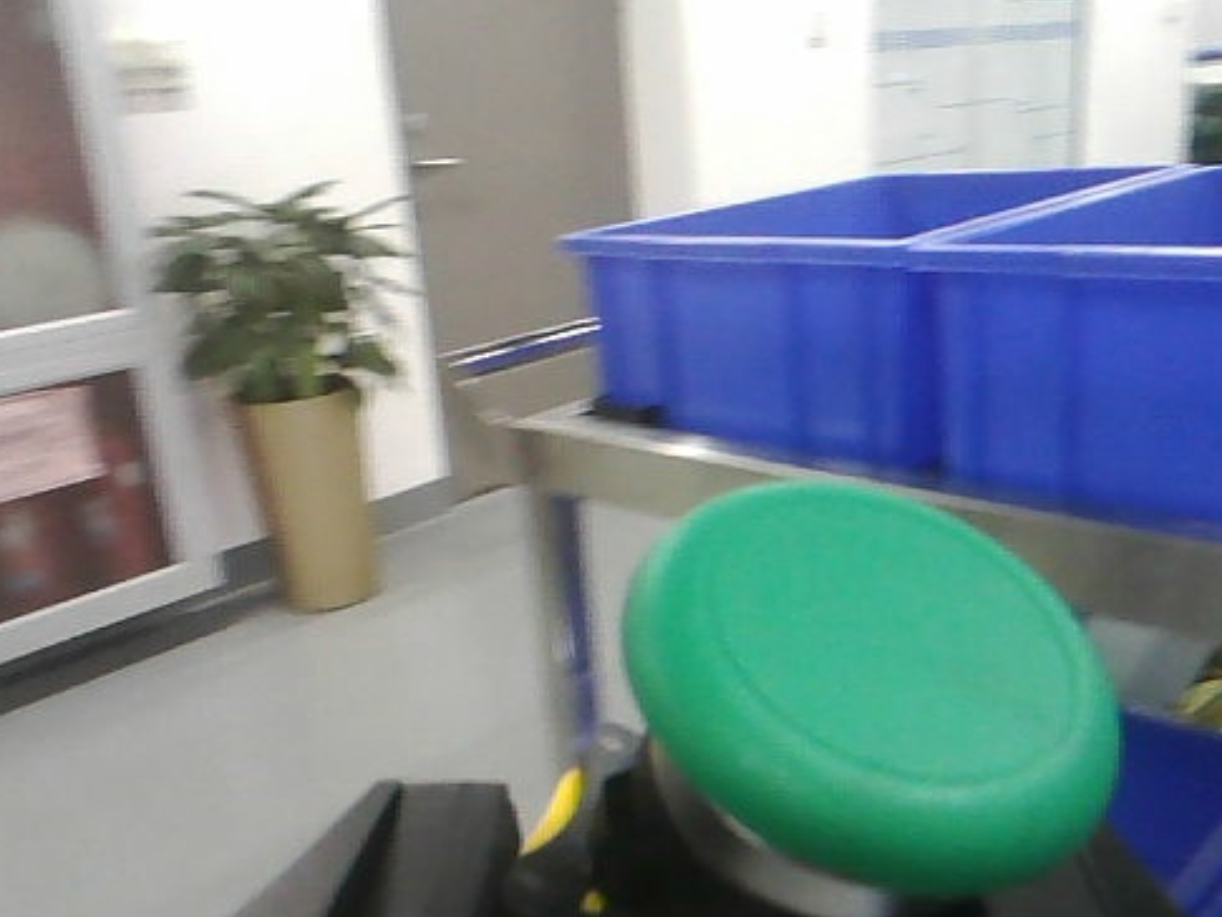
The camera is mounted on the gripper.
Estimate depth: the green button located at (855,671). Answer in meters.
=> 0.095 metres
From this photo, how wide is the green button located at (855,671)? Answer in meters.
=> 0.040 metres
